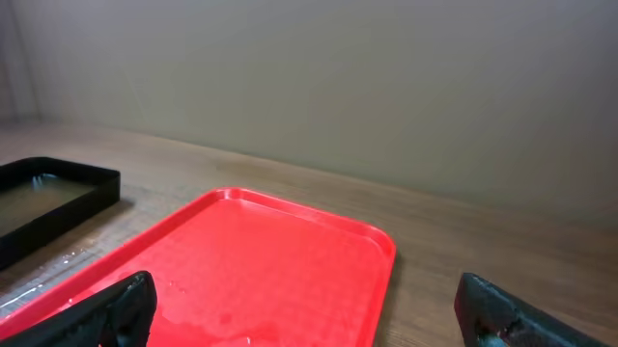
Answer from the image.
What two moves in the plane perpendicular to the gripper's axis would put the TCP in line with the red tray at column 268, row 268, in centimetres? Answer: Left by 5 cm and down by 19 cm.
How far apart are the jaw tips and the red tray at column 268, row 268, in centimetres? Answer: 29 cm.
